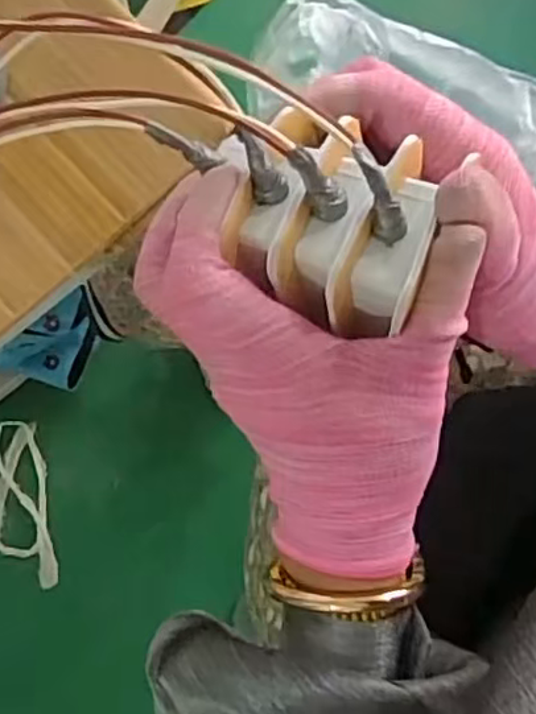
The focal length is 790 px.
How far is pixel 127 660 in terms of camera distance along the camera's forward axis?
93.8 centimetres

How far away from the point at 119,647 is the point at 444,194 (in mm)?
852

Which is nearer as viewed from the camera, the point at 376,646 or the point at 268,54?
the point at 376,646

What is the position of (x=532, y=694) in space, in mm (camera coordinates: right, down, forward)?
(75, 98, 229)

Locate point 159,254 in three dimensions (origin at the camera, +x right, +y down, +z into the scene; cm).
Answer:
(-4.0, -3.6, 28.3)

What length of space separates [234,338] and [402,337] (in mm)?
53

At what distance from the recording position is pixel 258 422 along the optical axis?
28.2 centimetres

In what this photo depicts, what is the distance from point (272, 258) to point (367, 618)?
13.6 cm

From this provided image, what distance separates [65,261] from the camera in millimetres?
525

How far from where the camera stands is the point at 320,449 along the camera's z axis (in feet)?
0.888

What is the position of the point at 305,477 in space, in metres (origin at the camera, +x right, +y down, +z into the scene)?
(0.012, 0.044, 0.281)

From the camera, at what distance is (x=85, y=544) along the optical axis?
1.042m

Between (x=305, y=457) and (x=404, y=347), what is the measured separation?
5.2cm

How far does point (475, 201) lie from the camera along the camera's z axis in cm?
24.4

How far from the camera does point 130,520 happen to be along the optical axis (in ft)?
3.430

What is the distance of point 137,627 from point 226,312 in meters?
0.805

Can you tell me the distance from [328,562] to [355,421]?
5.9 centimetres

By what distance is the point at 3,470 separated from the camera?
42.65 inches

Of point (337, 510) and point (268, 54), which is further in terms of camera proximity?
point (268, 54)

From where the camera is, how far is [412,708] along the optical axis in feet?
0.934
